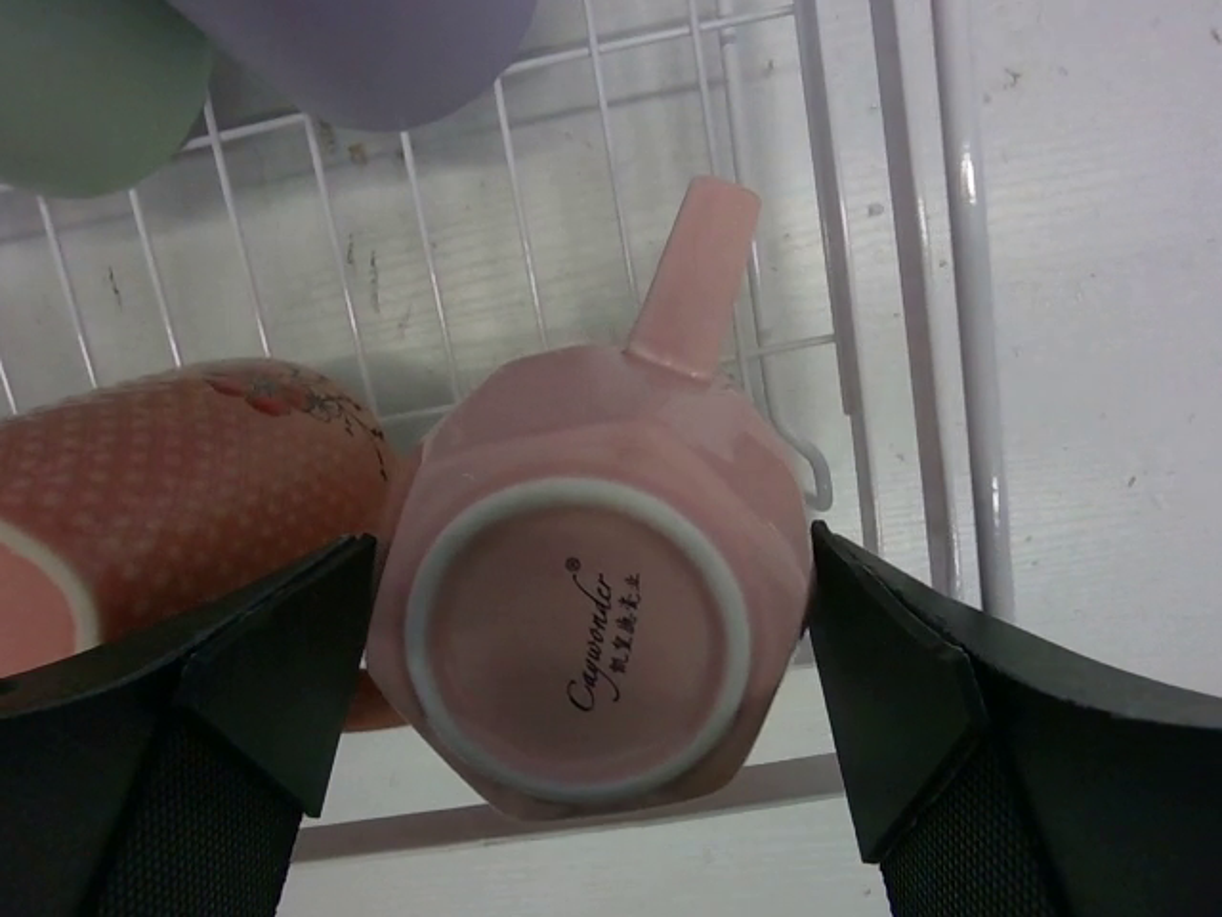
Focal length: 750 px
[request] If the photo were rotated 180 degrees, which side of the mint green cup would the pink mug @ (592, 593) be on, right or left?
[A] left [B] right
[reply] [A] left
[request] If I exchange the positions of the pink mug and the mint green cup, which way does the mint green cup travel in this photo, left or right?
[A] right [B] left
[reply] [A] right
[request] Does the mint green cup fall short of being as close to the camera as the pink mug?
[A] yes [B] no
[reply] [A] yes
